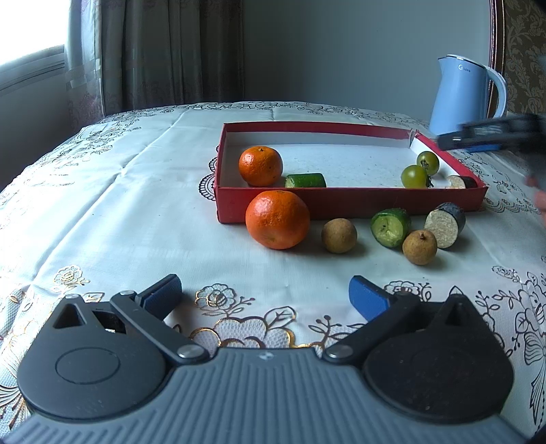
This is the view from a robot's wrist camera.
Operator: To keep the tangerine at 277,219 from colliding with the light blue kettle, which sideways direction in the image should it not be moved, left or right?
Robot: Right.
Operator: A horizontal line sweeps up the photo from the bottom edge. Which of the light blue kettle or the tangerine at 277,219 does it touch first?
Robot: The tangerine.
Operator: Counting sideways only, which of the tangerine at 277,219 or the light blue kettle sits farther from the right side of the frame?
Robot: The tangerine.
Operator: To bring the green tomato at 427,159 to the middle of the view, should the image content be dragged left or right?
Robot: Left.
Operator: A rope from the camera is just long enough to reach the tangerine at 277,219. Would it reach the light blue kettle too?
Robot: No.
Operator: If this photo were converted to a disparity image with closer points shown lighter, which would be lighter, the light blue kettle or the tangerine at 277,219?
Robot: The tangerine.
